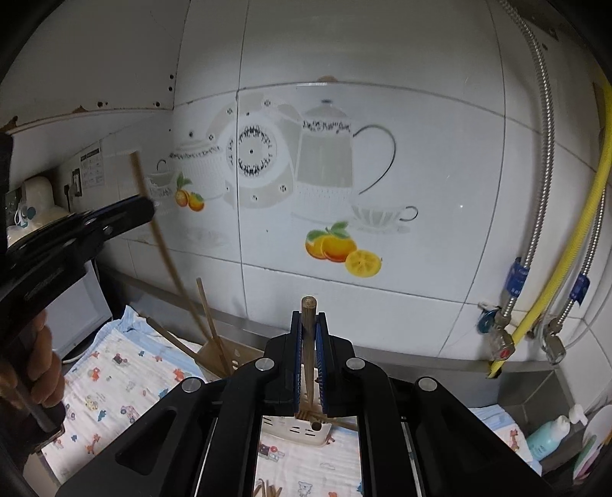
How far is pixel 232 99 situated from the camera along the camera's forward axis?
0.245 metres

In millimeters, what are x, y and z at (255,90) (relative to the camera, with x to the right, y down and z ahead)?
(-62, -212, 234)

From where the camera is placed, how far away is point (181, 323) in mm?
433

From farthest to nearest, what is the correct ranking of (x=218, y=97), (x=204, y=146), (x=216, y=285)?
1. (x=216, y=285)
2. (x=204, y=146)
3. (x=218, y=97)

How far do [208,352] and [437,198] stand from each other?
356 mm

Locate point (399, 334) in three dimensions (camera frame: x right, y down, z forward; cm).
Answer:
(14.1, 11.2, 32.3)

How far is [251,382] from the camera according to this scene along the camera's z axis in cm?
6.7

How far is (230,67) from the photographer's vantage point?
8.82 inches

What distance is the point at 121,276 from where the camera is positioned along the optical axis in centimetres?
48.6

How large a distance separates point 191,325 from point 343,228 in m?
0.349

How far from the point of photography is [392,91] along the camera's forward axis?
195mm

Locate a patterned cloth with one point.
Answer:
(115, 382)

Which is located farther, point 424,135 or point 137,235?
point 137,235

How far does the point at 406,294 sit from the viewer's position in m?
0.294

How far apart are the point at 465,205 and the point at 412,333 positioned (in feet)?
0.646

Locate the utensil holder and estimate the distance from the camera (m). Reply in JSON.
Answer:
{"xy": [298, 430], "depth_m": 0.261}

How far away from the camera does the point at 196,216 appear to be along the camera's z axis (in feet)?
1.118

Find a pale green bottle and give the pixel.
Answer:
[547, 436]

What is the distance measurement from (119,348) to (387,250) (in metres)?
0.600

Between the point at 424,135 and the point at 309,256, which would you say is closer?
the point at 424,135
